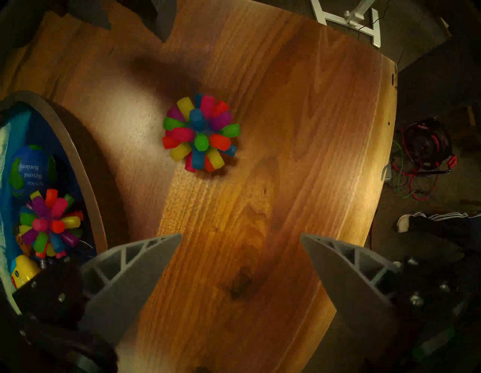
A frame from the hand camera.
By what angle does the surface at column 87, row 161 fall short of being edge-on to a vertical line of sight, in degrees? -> Roughly 1°.
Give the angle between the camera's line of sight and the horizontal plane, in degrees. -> Roughly 86°.
